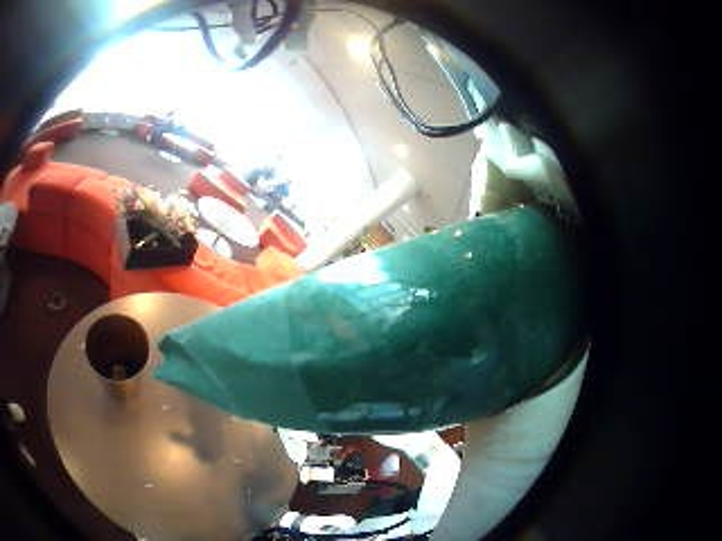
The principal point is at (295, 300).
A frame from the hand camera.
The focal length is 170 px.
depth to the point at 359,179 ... 4.16 metres.
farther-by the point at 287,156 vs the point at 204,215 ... 2.40 metres.
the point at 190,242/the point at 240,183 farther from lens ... The point at 240,183.
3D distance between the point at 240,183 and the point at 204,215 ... 2.07 metres.
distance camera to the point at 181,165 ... 3.07 metres.
